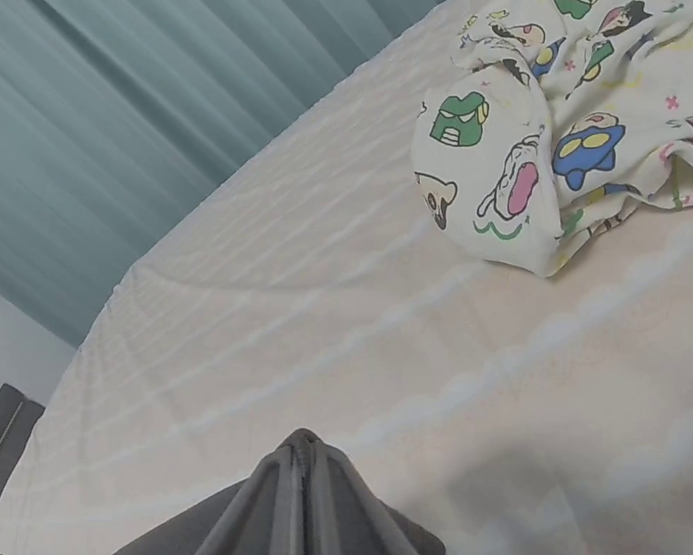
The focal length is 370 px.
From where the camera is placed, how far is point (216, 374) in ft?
1.194

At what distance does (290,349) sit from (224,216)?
564 millimetres

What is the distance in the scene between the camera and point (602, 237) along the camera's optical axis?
189mm

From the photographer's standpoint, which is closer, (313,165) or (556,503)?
(556,503)

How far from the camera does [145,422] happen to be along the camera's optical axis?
1.282 feet

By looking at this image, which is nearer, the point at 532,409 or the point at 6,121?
the point at 532,409

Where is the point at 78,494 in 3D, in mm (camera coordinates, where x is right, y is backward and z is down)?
(-348, -375, 300)

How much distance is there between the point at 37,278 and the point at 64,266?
245 millimetres

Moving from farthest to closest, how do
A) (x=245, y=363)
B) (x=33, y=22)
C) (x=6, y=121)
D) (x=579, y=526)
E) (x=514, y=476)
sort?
(x=6, y=121) > (x=33, y=22) > (x=245, y=363) > (x=514, y=476) > (x=579, y=526)

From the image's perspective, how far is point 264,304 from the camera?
397mm

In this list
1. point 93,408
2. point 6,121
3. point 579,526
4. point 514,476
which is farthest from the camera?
point 6,121

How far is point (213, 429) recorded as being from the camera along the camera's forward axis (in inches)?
11.95

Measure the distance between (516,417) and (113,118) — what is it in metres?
1.625

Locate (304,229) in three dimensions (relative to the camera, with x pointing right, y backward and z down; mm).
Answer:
(-51, -458, -60)

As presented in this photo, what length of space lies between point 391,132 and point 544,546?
468 mm

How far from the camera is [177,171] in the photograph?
140.2 centimetres

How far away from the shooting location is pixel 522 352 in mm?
183

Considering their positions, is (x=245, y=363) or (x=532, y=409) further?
(x=245, y=363)

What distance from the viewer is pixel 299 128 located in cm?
87.1

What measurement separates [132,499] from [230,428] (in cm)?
15.1

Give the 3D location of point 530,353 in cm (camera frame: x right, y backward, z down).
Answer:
(9.4, -18.0, 3.9)

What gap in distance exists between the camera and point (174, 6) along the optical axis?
1019 mm

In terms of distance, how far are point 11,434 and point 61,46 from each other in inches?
80.19
